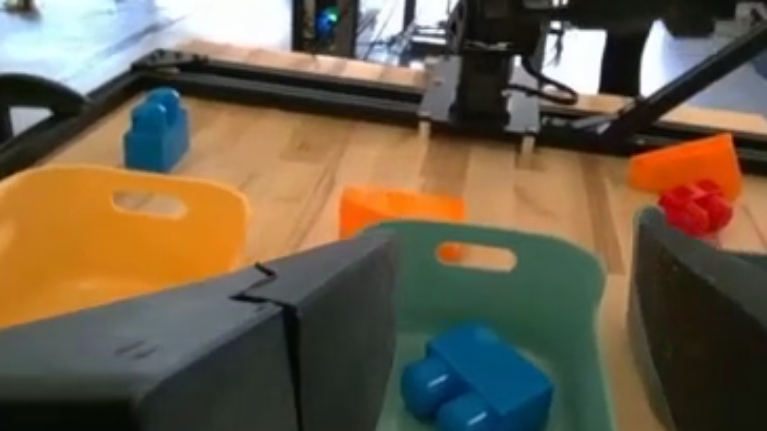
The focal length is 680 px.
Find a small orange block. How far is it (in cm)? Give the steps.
Pixel: (669, 169)
Edges: (629, 168), (738, 168)
Span in pixels = 738 − 629 = 109 px
Physical span ≈ 9.8 cm
Distance from the camera = focal length × physical span ÷ span in pixels = 680 × 9.8 ÷ 109 = 61.1 cm
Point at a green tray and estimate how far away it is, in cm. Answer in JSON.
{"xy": [534, 301], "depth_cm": 41.1}
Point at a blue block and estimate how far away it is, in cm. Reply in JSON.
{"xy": [473, 390], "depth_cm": 35.3}
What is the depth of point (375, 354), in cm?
8.6
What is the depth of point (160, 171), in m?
0.569
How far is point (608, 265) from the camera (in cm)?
53.0
